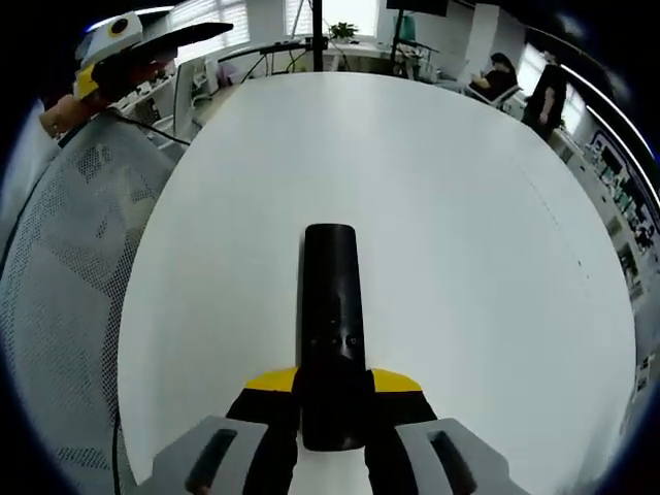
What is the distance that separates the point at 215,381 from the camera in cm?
11.8

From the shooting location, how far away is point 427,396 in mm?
118

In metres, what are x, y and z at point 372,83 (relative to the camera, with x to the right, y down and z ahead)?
(0.104, -0.462, 0.404)

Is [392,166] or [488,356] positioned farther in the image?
[392,166]

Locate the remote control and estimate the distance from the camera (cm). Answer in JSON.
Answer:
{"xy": [331, 309], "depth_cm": 11.9}

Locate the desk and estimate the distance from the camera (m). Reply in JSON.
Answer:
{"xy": [433, 186], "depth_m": 0.209}

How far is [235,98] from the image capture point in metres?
0.349

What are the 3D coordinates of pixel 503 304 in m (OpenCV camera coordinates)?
(0.154, 0.037, 0.148)

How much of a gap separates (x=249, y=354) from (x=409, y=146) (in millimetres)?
292

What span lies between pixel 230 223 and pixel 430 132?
319 millimetres

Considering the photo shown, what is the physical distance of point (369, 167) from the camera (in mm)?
218

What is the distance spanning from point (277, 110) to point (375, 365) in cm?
38.6

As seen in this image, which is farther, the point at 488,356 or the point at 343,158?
the point at 343,158

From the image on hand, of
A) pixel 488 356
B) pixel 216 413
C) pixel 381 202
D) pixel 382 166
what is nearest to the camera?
pixel 216 413

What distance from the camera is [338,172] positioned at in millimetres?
212

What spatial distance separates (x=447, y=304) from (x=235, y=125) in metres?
0.374

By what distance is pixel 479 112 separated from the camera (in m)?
0.396

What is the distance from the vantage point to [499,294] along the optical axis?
0.152 m

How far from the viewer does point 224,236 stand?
0.172 metres
